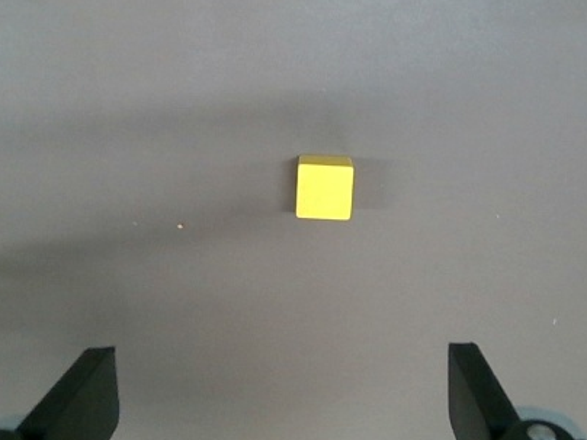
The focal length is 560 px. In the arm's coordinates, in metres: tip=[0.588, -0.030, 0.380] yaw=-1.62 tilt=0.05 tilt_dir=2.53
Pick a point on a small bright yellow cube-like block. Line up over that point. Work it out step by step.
Small bright yellow cube-like block: pixel (324, 176)
Where the gripper would land: (315, 150)
Error right in the image ≈ 0.009 m
Error up in the image ≈ -0.017 m
Image right, in the arm's axes = (cos(yaw), sin(yaw)) = (cos(-1.62), sin(-1.62)) = (-0.049, -0.999)
Image up, in the arm's axes = (-sin(yaw), cos(yaw)) = (0.999, -0.049)
Move = error right * image right + error up * image up = 0.009 * (-0.049, -0.999) + (-0.017) * (0.999, -0.049) = (-0.017, -0.008) m
New position = tip + move = (0.588, -0.030) + (-0.017, -0.008) = (0.571, -0.038) m
Distance to move = sqrt((-0.017)^2 + (-0.008)^2) = 0.019 m
Lined up already (within 0.02 m)? 0.019 < 0.02, so yes
